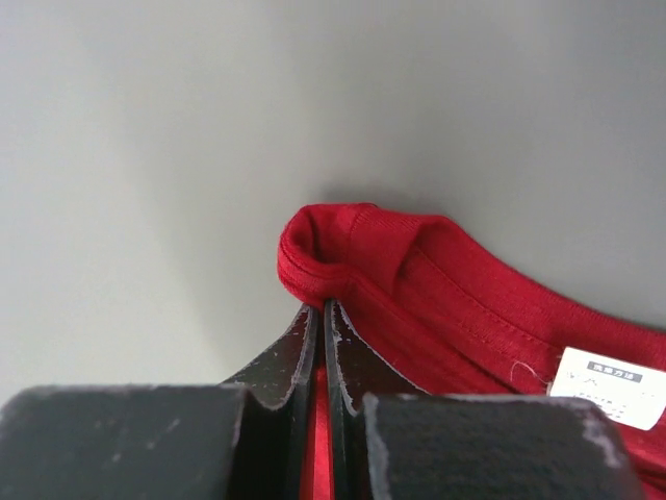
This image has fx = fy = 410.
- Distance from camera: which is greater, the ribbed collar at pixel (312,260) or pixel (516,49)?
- The ribbed collar at pixel (312,260)
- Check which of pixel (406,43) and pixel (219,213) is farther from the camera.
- Pixel (219,213)
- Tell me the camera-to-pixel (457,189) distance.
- 122 mm
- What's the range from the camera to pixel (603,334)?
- 116 mm
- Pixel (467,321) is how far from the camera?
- 131 mm
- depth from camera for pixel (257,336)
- 168 mm
